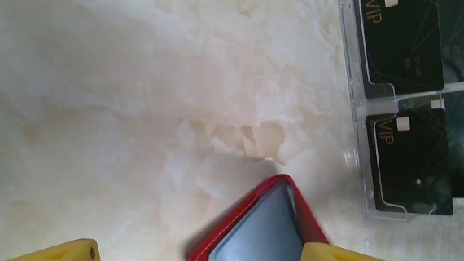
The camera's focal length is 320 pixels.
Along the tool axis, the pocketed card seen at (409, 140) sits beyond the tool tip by 159 millimeters.
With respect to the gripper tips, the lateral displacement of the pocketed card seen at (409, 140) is 166 millimeters to the right.
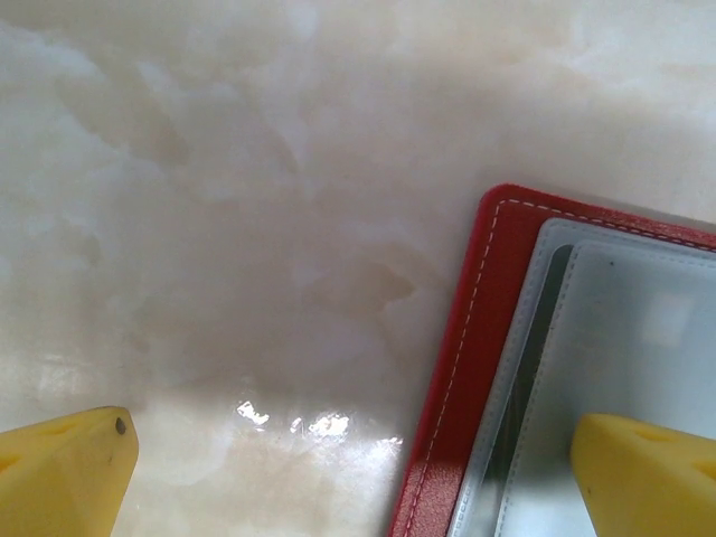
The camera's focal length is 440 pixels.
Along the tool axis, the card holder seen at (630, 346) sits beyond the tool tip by 13 millimeters.
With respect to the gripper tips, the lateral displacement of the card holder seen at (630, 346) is 62 millimeters to the right.
